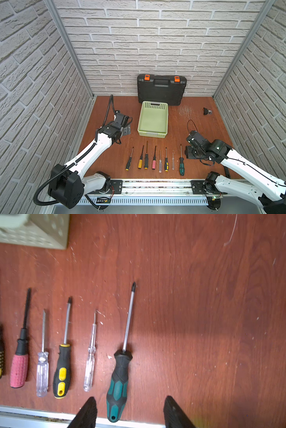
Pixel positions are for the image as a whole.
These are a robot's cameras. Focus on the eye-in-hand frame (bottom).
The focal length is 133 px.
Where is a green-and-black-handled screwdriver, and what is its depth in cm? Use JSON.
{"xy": [119, 376], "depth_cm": 19.8}
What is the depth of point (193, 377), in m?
0.215
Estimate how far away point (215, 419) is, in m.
0.218
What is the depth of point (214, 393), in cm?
21.4
